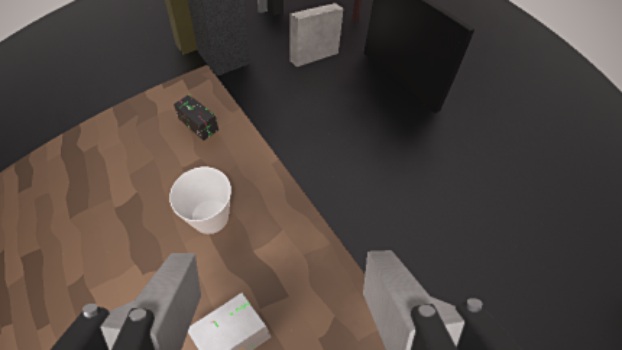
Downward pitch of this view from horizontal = 55°
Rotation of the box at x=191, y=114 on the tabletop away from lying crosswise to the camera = 42°
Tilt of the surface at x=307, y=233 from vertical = 90°
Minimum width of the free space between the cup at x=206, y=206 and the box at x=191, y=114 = 13 cm
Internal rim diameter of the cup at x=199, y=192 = 9 cm
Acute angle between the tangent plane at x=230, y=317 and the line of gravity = 90°
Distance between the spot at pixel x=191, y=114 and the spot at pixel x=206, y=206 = 20 cm
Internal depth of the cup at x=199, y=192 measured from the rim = 8 cm
